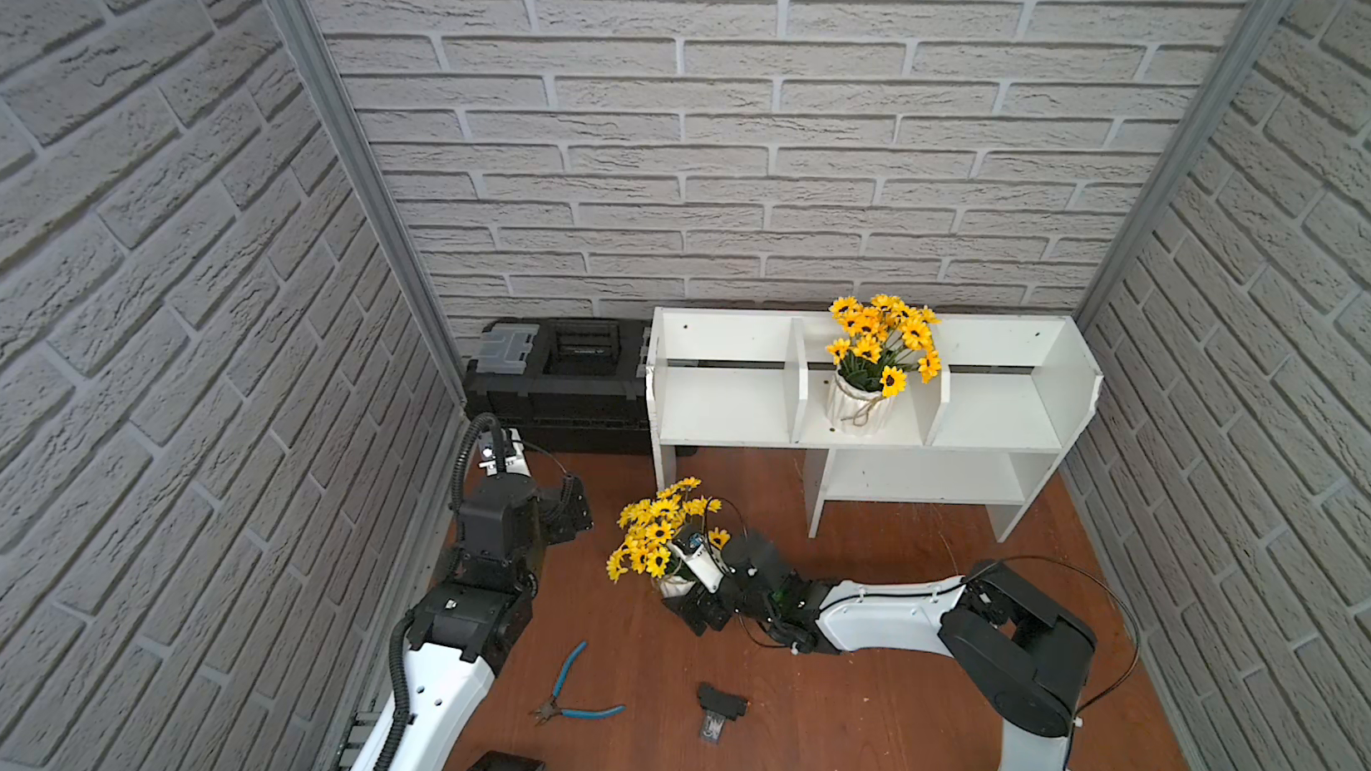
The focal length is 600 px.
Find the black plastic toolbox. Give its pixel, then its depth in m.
(547, 385), 1.016 m
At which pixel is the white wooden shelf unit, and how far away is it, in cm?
(1008, 393), 90.2 cm
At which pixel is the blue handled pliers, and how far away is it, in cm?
(552, 710), 84.0 cm
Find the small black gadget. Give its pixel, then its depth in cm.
(718, 709), 83.5 cm
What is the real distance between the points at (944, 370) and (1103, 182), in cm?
46.5
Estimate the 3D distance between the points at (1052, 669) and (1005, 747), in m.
0.147
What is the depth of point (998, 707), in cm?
51.2
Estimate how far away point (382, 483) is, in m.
0.982
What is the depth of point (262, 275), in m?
0.717
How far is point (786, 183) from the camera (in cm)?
93.8
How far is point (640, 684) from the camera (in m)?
0.873
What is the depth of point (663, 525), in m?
0.798
